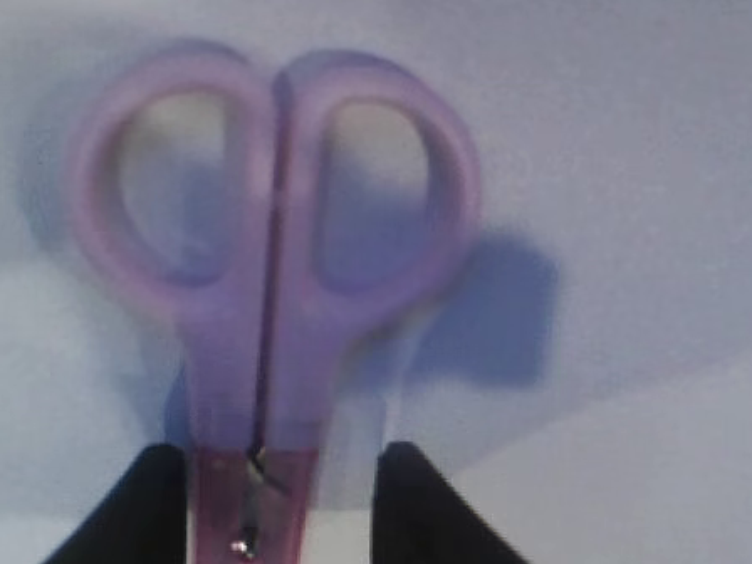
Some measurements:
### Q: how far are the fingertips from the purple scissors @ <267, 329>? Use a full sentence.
The purple scissors @ <267, 329> sits 1.0 inches from the gripper's fingertips.

